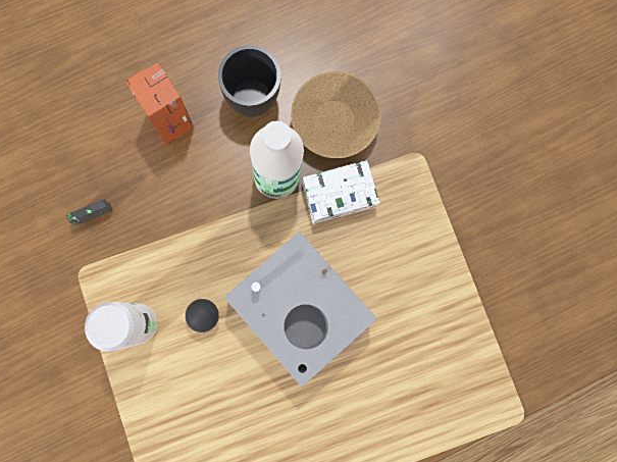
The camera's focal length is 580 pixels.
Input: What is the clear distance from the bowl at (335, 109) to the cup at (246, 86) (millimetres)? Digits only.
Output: 21
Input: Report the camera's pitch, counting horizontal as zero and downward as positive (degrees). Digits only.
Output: 81
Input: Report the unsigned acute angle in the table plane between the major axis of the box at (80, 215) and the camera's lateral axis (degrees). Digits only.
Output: 23
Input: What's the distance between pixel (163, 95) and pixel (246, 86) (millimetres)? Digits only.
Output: 154
